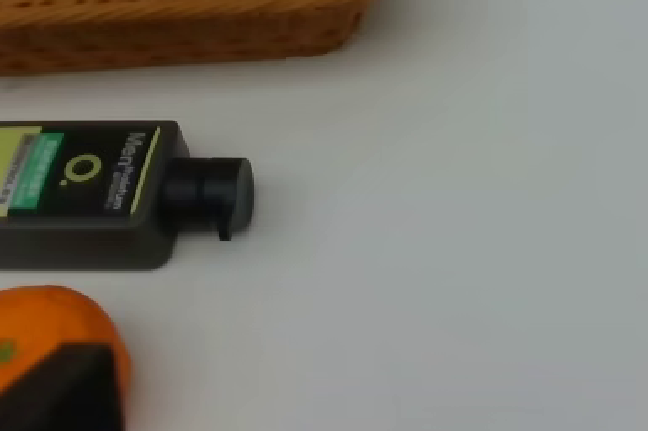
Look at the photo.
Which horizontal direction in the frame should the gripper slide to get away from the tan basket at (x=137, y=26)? right
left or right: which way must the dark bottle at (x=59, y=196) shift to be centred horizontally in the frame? right
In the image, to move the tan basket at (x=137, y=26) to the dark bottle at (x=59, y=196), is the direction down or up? down
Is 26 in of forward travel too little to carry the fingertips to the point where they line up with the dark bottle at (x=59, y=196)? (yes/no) no
